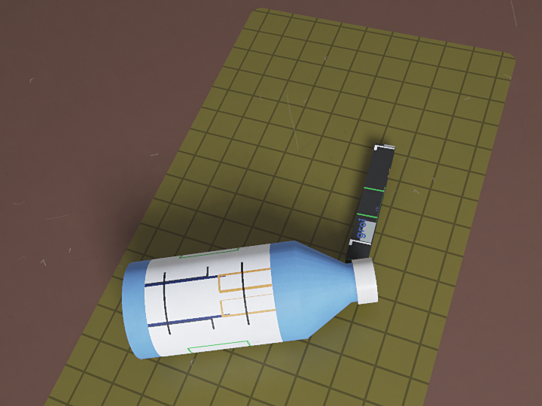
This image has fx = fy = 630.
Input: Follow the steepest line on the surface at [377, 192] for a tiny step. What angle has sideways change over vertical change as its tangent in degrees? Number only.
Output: 90
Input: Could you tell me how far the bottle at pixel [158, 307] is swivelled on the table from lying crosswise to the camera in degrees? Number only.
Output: 5
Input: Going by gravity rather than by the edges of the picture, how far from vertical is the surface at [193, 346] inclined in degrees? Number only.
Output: 7
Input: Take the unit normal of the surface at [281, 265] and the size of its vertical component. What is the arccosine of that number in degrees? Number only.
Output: 7
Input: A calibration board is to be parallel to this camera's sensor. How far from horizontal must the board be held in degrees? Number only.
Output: 30
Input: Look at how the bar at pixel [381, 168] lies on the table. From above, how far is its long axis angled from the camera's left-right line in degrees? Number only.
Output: 73
